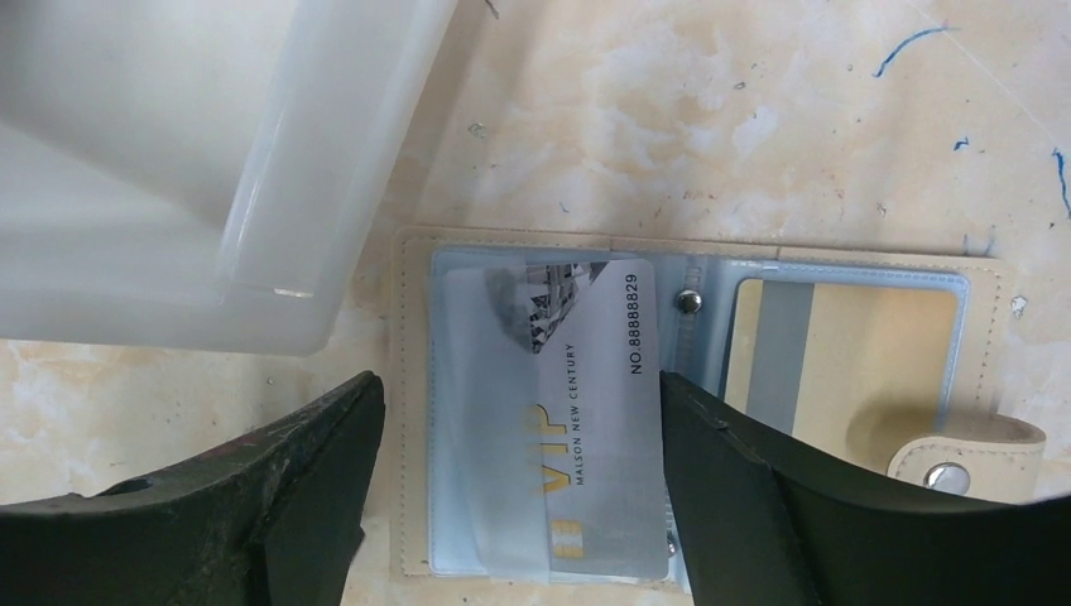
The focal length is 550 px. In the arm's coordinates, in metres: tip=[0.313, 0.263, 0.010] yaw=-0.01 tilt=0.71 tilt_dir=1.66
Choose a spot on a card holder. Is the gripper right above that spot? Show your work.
Card holder: at (707, 270)
Going straight down, the gripper lands at: (521, 381)
Gap right in the image ≈ 0.049 m
Gap up in the image ≈ 0.030 m
Image right, in the arm's axes = (cos(yaw), sin(yaw)) = (cos(-0.01), sin(-0.01)) = (1.000, -0.010)
Image up, in the arm's axes = (-sin(yaw), cos(yaw)) = (0.010, 1.000)
Move = gap right × image right + gap up × image up = 0.049 × (1.000, -0.010) + 0.030 × (0.010, 1.000) = (0.049, 0.030) m
Target = tip + move = (0.313, 0.263) + (0.049, 0.030) = (0.362, 0.293) m
Distance to move = √(0.049² + 0.030²) = 0.057 m
Lined up (within 0.02 m)? 0.057 ≥ 0.02, so no
